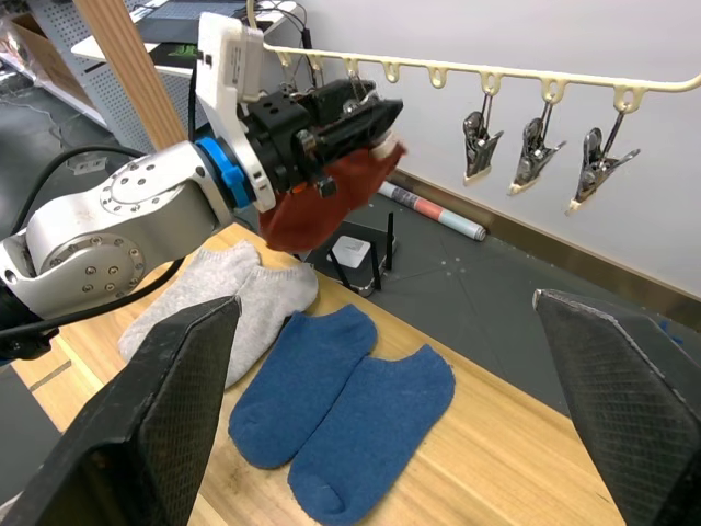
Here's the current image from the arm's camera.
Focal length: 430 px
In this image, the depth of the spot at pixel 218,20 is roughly 23.0cm.
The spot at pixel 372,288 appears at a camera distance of 122.6cm.
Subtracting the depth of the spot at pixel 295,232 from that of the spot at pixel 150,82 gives 13.4cm.
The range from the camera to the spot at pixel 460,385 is 37.7cm.
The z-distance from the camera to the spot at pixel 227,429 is 36.8cm.
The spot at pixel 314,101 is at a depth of 28.9cm.
